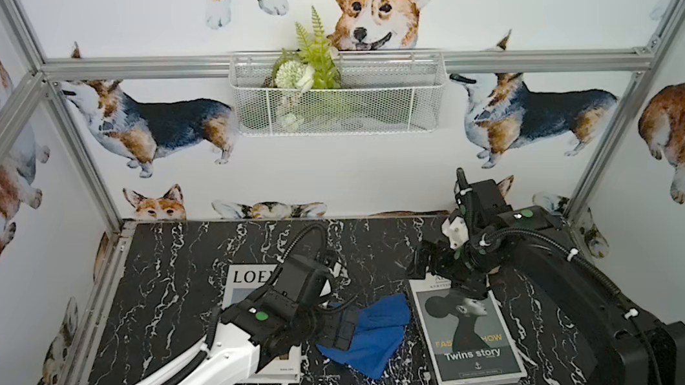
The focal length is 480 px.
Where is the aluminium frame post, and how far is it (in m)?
(648, 57), 0.936 m
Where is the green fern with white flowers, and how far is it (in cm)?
(313, 66), 83.3 cm
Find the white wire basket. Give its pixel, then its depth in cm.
(405, 90), 85.6 cm
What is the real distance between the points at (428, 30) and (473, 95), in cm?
17.8
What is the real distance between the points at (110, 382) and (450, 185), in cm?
89.5
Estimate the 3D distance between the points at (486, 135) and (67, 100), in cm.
91.1
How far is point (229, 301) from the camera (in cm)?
103.8
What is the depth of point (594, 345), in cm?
53.6
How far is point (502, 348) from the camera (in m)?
0.96
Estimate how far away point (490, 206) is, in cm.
71.7
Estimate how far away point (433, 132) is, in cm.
94.1
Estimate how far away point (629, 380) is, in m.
0.49
